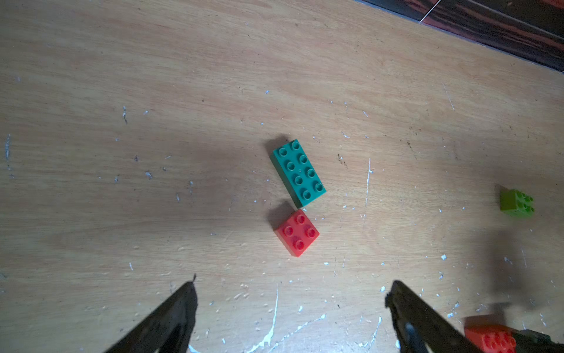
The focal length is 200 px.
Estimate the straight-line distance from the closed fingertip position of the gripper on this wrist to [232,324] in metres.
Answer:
0.12

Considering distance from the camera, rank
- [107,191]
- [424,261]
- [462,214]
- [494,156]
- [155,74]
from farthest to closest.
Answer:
[494,156], [462,214], [424,261], [155,74], [107,191]

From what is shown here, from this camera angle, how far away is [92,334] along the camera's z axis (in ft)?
0.49

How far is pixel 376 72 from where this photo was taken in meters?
0.31

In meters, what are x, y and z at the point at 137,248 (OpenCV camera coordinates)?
(-0.130, 0.057, 0.171)

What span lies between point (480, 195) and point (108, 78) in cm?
51.2

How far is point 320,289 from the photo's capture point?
0.680 ft

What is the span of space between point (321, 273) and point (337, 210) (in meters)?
0.07

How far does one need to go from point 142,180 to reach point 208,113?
3.56 inches

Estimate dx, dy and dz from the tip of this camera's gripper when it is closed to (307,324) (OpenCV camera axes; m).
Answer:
(0.020, 0.085, 0.100)

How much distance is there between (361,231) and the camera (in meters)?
0.24

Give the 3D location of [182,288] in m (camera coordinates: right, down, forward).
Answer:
(-0.046, 0.046, 0.087)

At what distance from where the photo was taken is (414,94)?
326 millimetres

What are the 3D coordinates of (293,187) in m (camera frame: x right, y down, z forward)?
(0.007, 0.010, 0.208)

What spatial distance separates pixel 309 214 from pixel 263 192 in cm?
5.7

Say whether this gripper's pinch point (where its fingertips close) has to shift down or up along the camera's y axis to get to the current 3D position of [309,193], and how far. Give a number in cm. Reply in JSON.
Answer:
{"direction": "up", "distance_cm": 3.6}

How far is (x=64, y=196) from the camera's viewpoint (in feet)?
0.54

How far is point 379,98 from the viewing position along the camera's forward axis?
300mm

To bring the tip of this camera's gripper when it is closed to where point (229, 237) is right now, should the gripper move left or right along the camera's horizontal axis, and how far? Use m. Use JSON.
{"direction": "left", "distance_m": 0.056}

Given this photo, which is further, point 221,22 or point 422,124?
point 422,124

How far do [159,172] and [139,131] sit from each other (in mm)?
44

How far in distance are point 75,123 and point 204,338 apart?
21.4cm

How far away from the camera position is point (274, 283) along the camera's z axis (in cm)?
19.6

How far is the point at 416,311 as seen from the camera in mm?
73

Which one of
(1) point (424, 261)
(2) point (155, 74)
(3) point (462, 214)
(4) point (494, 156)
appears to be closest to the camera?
(2) point (155, 74)

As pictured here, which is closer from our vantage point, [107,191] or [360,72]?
[107,191]

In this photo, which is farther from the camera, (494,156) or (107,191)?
(494,156)
